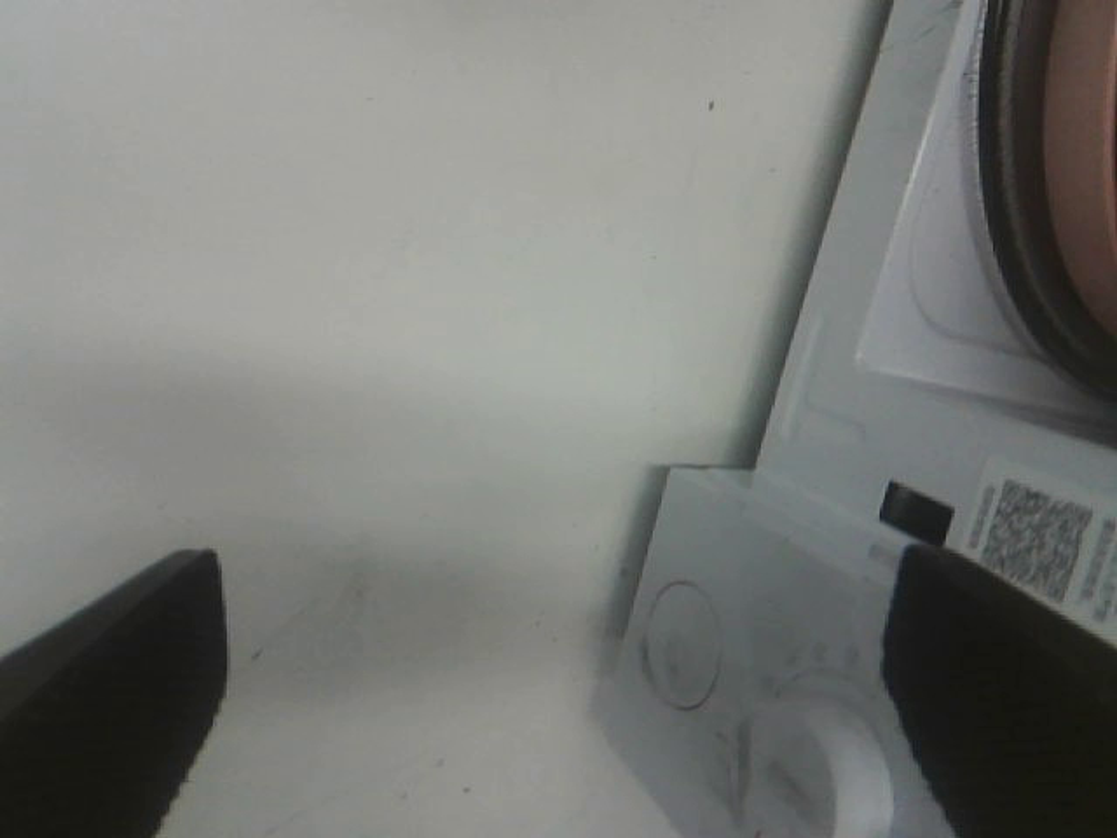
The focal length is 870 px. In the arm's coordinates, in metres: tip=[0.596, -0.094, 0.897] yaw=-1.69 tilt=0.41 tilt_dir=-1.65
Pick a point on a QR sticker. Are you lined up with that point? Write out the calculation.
QR sticker: at (1039, 533)
Going straight down, the gripper lands at: (340, 332)
Offset right in the image ≈ 0.114 m
Offset up in the image ≈ -0.019 m
Image right, in the arm's axes = (cos(yaw), sin(yaw)) = (cos(-1.69), sin(-1.69)) = (-0.119, -0.993)
Image up, in the arm's axes = (-sin(yaw), cos(yaw)) = (0.993, -0.119)
Move = offset right × image right + offset up × image up = 0.114 × (-0.119, -0.993) + (-0.019) × (0.993, -0.119) = (-0.032, -0.111) m
Target = tip + move = (0.596, -0.094) + (-0.032, -0.111) = (0.564, -0.205) m
Distance to move = √((-0.032)² + (-0.111)²) = 0.116 m
Lined up (within 0.02 m)? 0.116 ≥ 0.02, so no
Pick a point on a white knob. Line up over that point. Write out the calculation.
White knob: at (821, 769)
Going straight down, the gripper lands at: (340, 332)
Offset right in the image ≈ 0.077 m
Offset up in the image ≈ -0.076 m
Image right, in the arm's axes = (cos(yaw), sin(yaw)) = (cos(-1.69), sin(-1.69)) = (-0.119, -0.993)
Image up, in the arm's axes = (-sin(yaw), cos(yaw)) = (0.993, -0.119)
Move = offset right × image right + offset up × image up = 0.077 × (-0.119, -0.993) + (-0.076) × (0.993, -0.119) = (-0.085, -0.067) m
Target = tip + move = (0.596, -0.094) + (-0.085, -0.067) = (0.511, -0.161) m
Distance to move = √((-0.085)² + (-0.067)²) = 0.108 m
Already lined up (within 0.02 m)? 0.108 ≥ 0.02, so no
